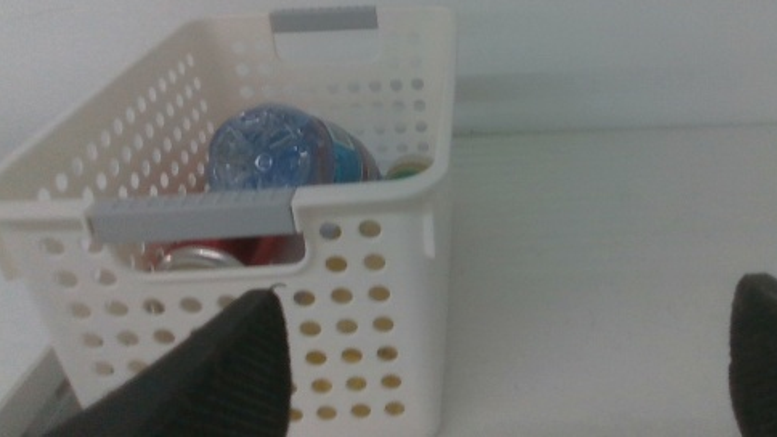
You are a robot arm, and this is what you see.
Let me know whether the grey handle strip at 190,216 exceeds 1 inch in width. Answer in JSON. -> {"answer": false}
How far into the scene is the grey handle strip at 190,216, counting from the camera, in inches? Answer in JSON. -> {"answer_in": 10}
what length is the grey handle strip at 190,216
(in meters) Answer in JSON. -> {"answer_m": 0.07}
